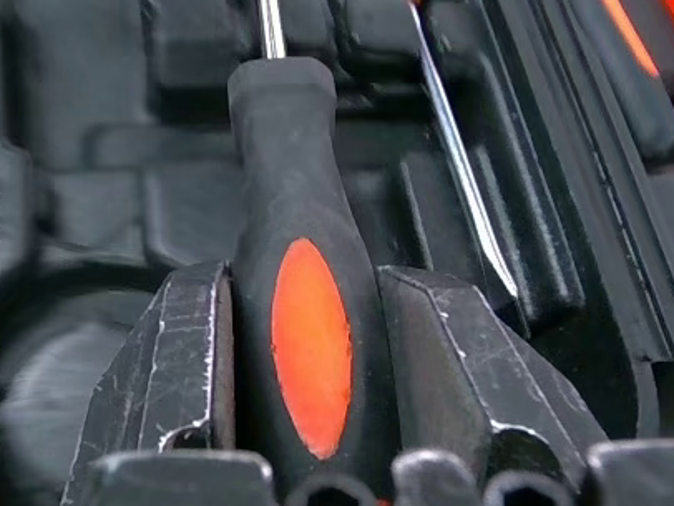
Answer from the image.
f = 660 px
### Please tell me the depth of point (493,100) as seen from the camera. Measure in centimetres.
16.5 cm.

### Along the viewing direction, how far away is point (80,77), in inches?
6.3 in.

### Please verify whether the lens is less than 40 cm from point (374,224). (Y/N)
Y.

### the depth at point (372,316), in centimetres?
8.9 cm.

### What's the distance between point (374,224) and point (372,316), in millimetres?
70 mm.

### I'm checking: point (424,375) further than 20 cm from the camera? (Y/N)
N.

